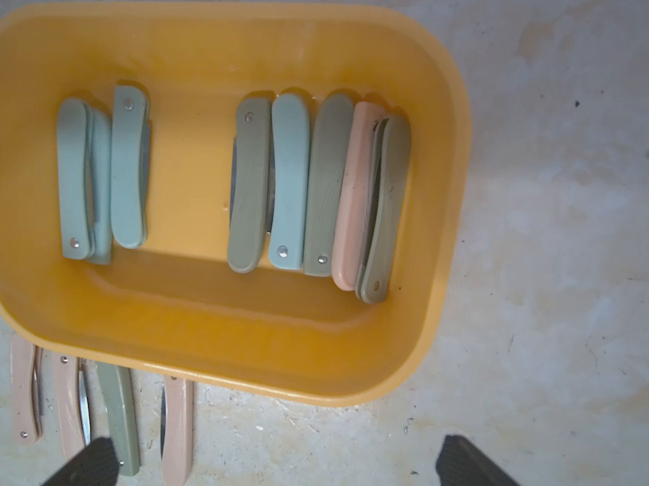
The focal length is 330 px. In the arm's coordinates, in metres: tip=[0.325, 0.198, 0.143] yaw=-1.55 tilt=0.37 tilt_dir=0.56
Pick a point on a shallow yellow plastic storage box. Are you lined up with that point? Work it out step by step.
Shallow yellow plastic storage box: pixel (265, 331)
Going straight down, the gripper lands at: (321, 301)
Offset right in the image ≈ -0.033 m
Offset up in the image ≈ -0.016 m
Image right, in the arm's axes = (cos(yaw), sin(yaw)) = (cos(-1.55), sin(-1.55)) = (0.021, -1.000)
Image up, in the arm's axes = (-sin(yaw), cos(yaw)) = (1.000, 0.021)
Move = offset right × image right + offset up × image up = -0.033 × (0.021, -1.000) + (-0.016) × (1.000, 0.021) = (-0.017, 0.033) m
New position = tip + move = (0.325, 0.198) + (-0.017, 0.033) = (0.308, 0.231) m
Length of the move = √((-0.017)² + 0.033²) = 0.037 m
Lined up (within 0.02 m)? 0.037 ≥ 0.02, so no
